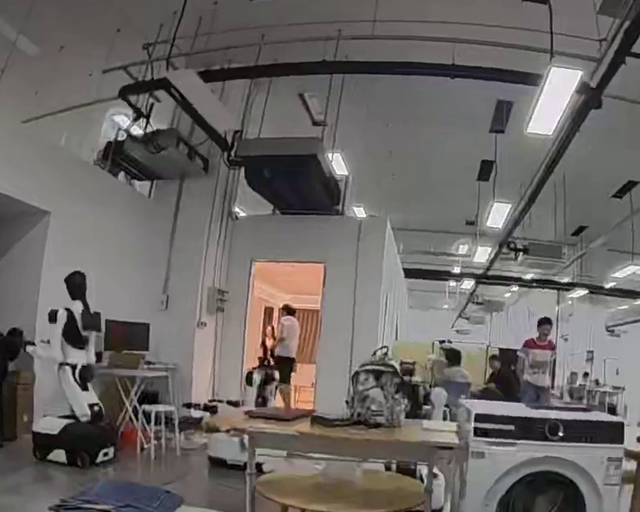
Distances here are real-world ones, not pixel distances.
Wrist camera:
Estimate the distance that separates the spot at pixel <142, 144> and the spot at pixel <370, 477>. approx 16.8 feet
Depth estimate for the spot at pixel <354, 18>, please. About 18.8 feet from the camera.
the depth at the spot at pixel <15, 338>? Its depth is about 12.7 feet.
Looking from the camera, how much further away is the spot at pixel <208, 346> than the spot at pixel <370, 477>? The gap is 14.6 feet.
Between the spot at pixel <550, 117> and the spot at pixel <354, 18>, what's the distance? That's roughly 9.7 feet.
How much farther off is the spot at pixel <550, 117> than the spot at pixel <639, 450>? The spot at pixel <550, 117> sits 9.1 feet further back.
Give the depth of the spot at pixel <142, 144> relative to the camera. It's 18.7 feet away.
